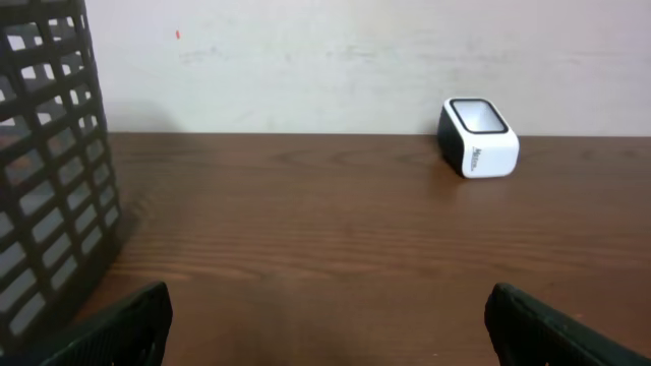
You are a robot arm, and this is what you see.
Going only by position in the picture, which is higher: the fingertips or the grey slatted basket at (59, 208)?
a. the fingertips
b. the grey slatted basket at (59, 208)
b. the grey slatted basket at (59, 208)
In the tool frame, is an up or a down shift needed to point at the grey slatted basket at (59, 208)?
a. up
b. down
b. down
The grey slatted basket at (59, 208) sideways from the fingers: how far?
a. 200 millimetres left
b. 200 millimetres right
a. 200 millimetres left
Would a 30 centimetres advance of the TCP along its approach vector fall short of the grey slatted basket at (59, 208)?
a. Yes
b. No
b. No
